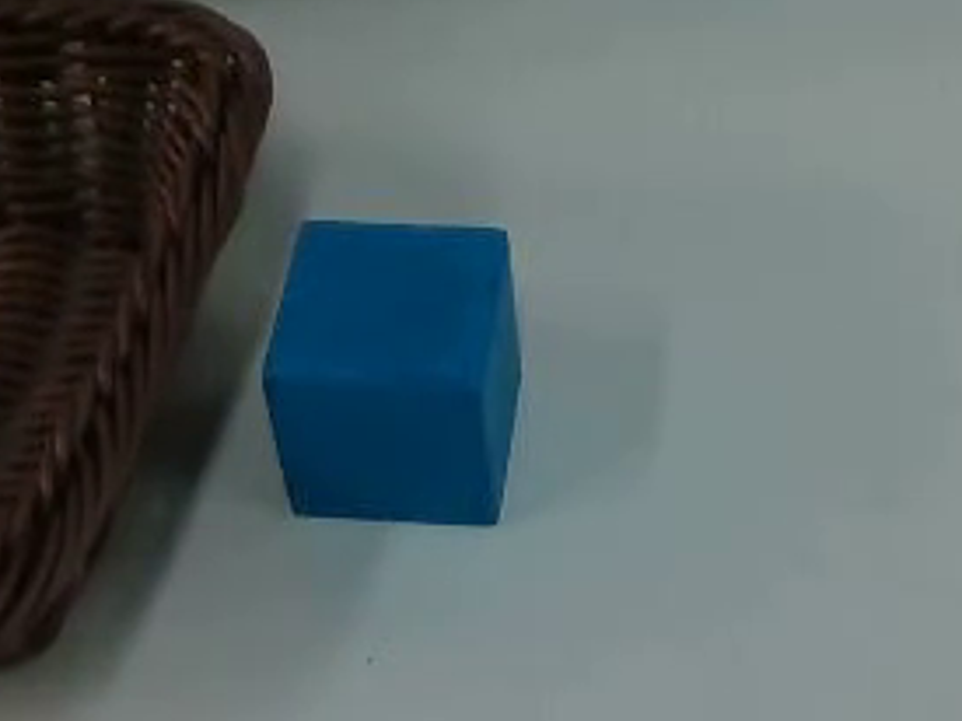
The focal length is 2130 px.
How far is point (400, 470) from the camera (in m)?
0.483
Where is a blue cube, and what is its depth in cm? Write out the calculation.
Location: (397, 372)
Edge pixels: (387, 520), (396, 226)
Apparent size = √((396 - 387)² + (520 - 226)²) = 294 px
True size ≈ 6.8 cm
Distance = focal length · true size / apparent size = 2130 · 6.8 / 294 = 49.3 cm
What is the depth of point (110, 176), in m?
0.535
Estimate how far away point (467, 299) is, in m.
0.474
